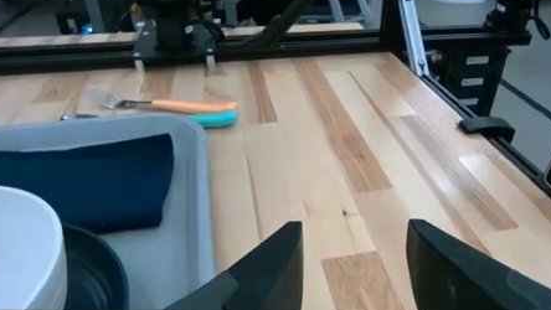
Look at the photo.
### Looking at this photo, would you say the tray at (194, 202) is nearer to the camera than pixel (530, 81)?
Yes.

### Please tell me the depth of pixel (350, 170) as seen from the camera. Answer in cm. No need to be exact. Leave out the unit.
41

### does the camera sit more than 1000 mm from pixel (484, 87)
No.

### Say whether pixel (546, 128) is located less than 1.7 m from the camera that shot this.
No.

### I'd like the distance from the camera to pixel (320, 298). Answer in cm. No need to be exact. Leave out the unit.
28

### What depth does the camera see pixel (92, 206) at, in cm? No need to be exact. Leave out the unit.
36

